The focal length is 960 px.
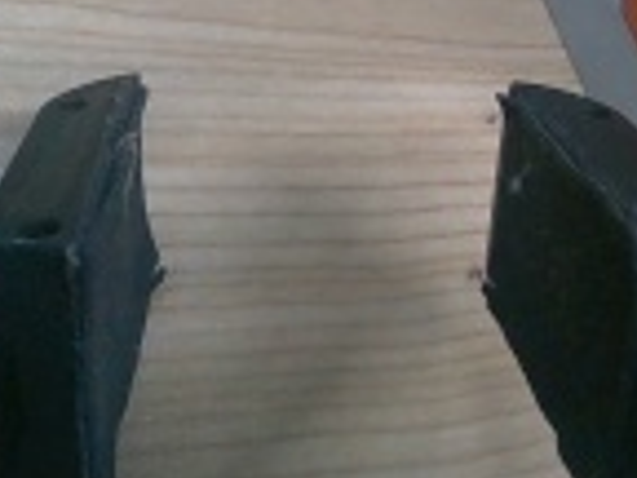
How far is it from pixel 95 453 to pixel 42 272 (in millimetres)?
16

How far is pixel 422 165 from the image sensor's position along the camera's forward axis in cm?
13.0

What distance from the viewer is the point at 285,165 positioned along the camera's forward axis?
0.12 meters

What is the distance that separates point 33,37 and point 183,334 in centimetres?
4.2

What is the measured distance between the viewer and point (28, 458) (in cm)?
7.4

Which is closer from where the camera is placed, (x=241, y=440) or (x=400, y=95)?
(x=241, y=440)

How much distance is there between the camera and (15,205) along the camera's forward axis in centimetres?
7.3

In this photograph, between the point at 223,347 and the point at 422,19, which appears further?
the point at 422,19

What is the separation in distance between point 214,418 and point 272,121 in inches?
1.56

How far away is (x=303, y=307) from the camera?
0.12m

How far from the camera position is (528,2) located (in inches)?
5.97

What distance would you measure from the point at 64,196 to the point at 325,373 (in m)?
0.05

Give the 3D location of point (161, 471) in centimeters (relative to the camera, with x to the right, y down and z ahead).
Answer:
(-1.7, 2.4, 10.1)

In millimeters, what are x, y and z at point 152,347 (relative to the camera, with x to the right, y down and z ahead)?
(-18, 12, 106)

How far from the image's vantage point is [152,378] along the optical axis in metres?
0.10

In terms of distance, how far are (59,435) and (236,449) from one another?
3.4cm

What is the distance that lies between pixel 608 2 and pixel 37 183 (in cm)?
9.7

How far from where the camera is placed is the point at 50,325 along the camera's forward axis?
0.07m

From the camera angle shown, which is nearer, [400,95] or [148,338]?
[148,338]

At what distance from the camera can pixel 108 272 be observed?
78 mm

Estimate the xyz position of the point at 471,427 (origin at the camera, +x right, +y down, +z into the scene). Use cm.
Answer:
(1.7, 2.1, 11.6)
